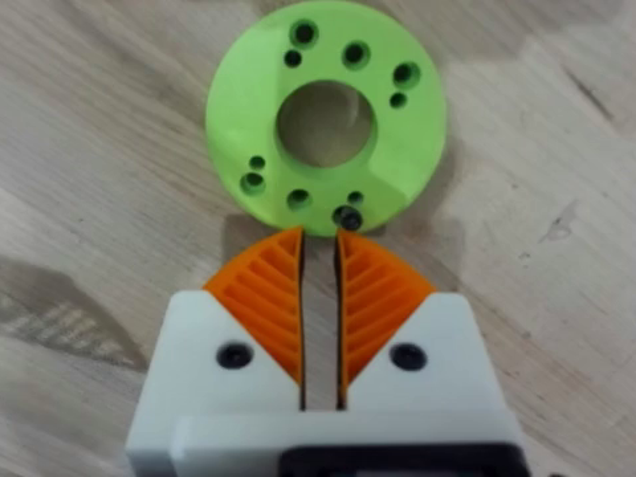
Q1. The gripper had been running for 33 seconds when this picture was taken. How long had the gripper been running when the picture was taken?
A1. 33 seconds

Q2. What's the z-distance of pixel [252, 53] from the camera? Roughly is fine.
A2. 17 centimetres

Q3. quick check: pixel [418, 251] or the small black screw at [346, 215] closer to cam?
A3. the small black screw at [346, 215]

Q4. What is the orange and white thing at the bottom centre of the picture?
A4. A two-fingered gripper

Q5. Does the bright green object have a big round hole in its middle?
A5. Yes, it does

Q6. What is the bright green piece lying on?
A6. A wooden surface

